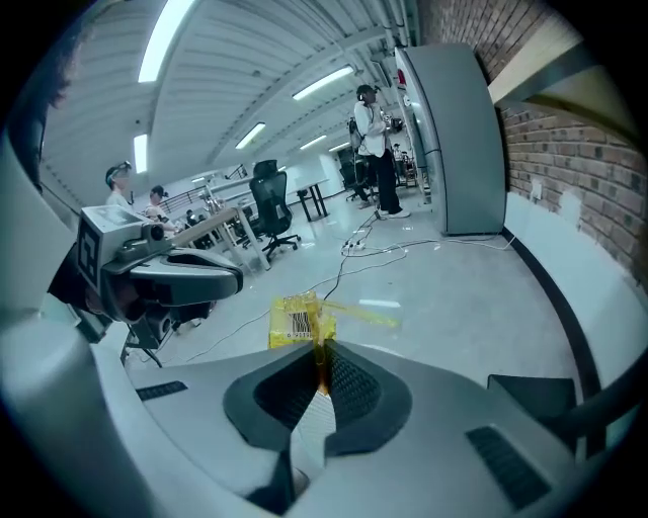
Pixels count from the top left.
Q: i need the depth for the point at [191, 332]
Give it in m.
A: Approx. 1.07 m
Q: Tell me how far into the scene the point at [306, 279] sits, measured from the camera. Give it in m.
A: Approx. 1.23 m
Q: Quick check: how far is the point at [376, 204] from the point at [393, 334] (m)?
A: Approx. 2.62 m
